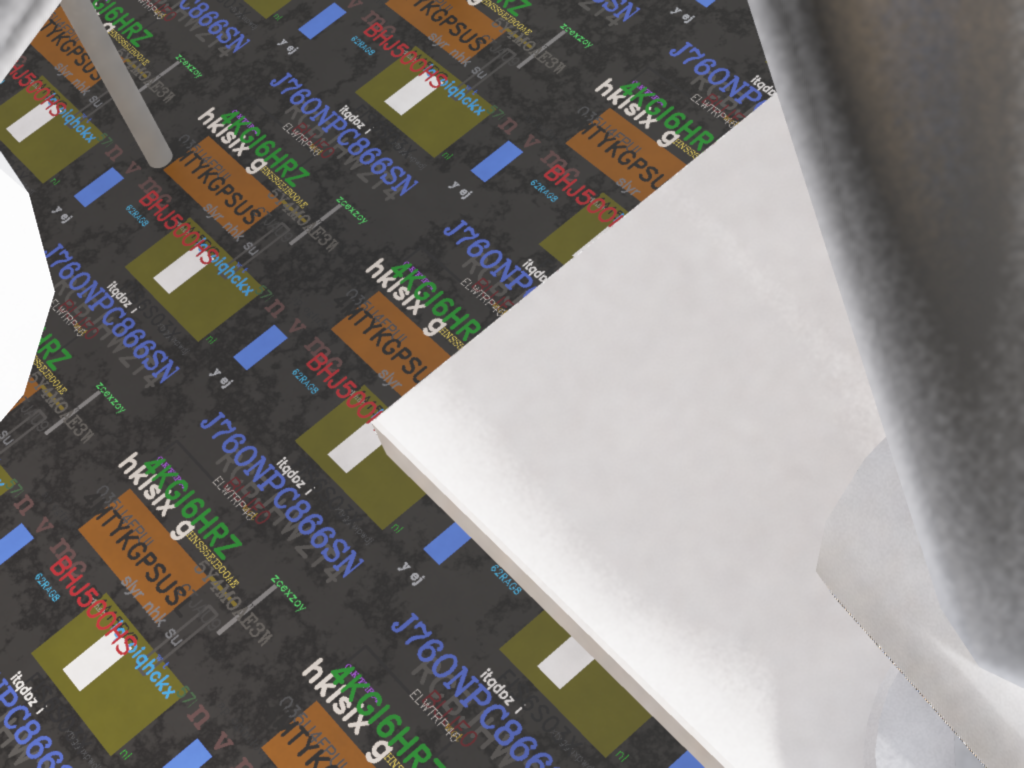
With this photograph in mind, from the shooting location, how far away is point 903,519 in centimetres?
49.1

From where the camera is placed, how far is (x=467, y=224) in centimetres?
195.9

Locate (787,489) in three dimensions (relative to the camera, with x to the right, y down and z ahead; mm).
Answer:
(101, 39, 705)

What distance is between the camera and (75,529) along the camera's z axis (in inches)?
72.76

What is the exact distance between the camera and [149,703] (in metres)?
1.73

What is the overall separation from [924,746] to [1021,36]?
0.40 meters

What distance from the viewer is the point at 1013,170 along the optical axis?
271mm

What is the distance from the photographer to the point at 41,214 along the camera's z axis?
6.852 ft

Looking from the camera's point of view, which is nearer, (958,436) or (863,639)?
(958,436)

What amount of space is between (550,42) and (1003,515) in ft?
5.73

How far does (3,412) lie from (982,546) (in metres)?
0.20

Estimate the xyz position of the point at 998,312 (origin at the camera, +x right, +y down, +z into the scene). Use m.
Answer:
(0.078, -0.011, 0.307)

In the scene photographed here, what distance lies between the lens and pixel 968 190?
278 millimetres

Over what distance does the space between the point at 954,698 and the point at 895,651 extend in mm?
23

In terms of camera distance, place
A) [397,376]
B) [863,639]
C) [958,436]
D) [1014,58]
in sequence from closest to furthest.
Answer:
[1014,58] → [958,436] → [863,639] → [397,376]

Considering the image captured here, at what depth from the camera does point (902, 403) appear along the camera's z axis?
1.178ft

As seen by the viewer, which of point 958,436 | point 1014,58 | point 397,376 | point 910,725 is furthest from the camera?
point 397,376

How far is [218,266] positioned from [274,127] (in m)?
0.19

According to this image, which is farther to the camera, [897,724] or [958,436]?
[897,724]

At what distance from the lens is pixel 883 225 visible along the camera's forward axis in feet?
0.98

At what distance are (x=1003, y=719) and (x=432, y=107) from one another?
164.4 cm

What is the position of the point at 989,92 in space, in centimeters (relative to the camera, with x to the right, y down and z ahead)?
(6.4, -3.9, 25.7)

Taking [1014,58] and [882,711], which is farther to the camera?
[882,711]
